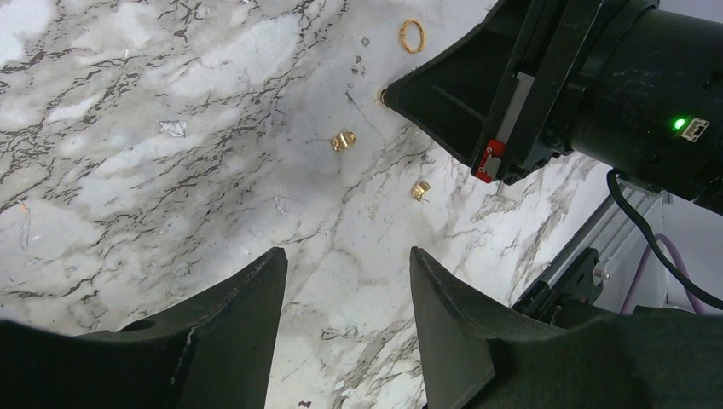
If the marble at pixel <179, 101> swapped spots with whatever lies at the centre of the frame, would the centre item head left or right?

left

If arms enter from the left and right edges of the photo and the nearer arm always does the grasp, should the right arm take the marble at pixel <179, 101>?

no

